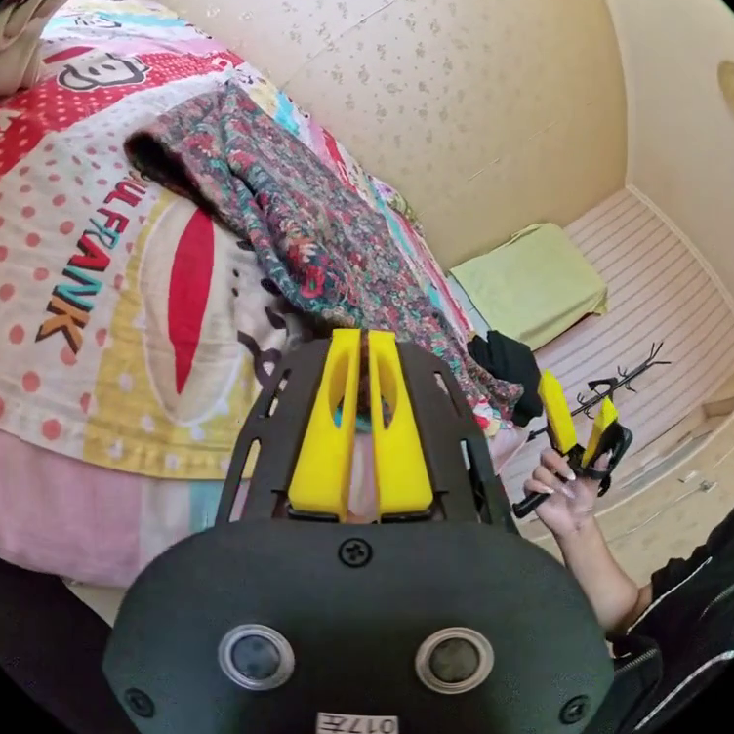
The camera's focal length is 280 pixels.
- So which is further, pixel (246, 237) or pixel (584, 352)? Use a full sentence.
- Of the pair pixel (246, 237) and pixel (584, 352), the one farther out is pixel (584, 352).
- Please report the distance between the lens and pixel (387, 122). Use a full sentence.
- Pixel (387, 122) appears at a camera distance of 4.1 feet.
- What's the camera's distance to pixel (590, 351)? Use a full sentence.
- Pixel (590, 351) is at a depth of 7.1 feet.
- Which of these is closer to the viewer: pixel (491, 204) or pixel (328, 97)? Use a full sentence.
- Of pixel (328, 97) and pixel (491, 204), the one nearer the lens is pixel (328, 97).
- the depth at pixel (462, 296)? Use a full sentence.
- The distance from the camera to pixel (462, 296) is 8.2 feet.
- Can you measure pixel (462, 296) to pixel (590, 351)? Use a full sentence.
- The direct distance between pixel (462, 296) and pixel (590, 351) works out to 4.6 feet.
